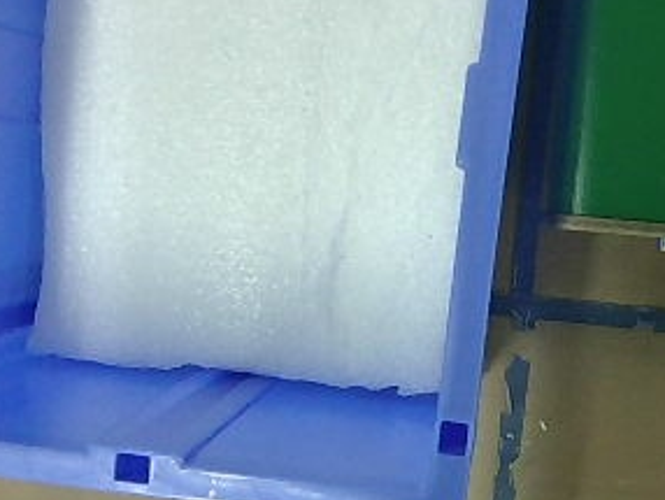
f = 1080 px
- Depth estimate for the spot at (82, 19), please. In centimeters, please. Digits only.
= 43.3
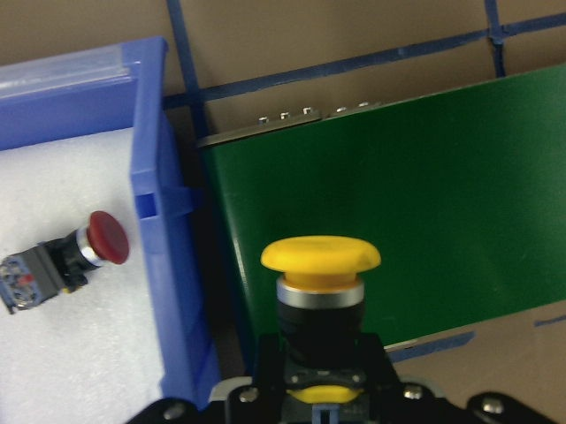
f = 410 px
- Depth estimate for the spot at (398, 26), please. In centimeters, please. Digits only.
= 32.1
